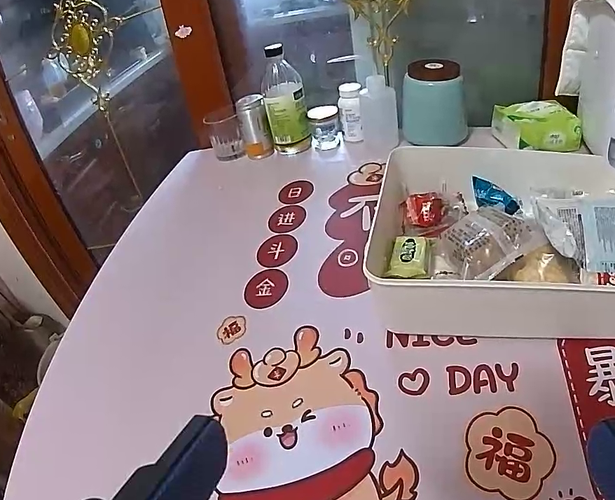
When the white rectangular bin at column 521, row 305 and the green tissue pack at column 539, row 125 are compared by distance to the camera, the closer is the white rectangular bin.
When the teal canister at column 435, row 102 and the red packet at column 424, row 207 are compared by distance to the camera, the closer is the red packet.
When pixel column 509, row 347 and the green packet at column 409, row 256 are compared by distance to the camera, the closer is pixel column 509, row 347.
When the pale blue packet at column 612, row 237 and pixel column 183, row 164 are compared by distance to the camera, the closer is the pale blue packet at column 612, row 237.
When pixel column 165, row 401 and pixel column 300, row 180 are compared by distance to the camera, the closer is pixel column 165, row 401.
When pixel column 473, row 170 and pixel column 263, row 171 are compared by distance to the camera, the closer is pixel column 473, row 170.
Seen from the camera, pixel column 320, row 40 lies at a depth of 27.7 inches.
